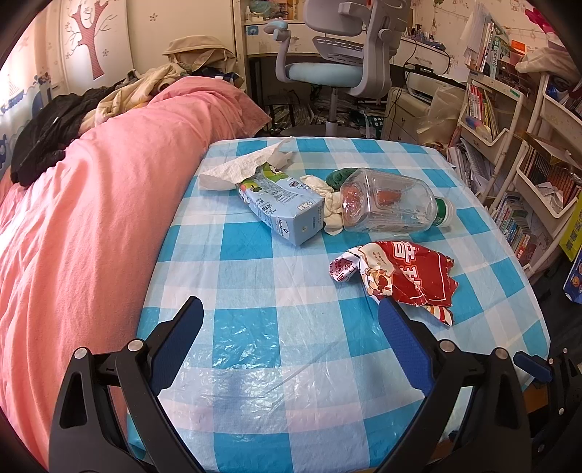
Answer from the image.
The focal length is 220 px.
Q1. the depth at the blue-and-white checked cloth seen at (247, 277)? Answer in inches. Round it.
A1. Measured from the camera, the blue-and-white checked cloth seen at (247, 277) is 8 inches away.

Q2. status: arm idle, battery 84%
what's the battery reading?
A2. 84%

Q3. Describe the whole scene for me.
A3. A table with a blue and white checked cloth holds a clear plastic bottle, a light blue carton, a crumpled red wrapper and some crumpled pale material. A bed with a pink cover is on the left, and shelves of books are on the right. An office chair stands at a cluttered desk in the back, and black gripper fingers show at the bottom.

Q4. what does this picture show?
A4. A robot gripper's view of a checked tabletop with a few pieces of packaging on it, in a cluttered bedroom.

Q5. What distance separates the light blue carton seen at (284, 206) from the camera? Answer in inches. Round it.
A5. By my estimate, the light blue carton seen at (284, 206) is 9 inches from the camera.

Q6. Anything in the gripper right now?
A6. No, the fingers are open and empty.

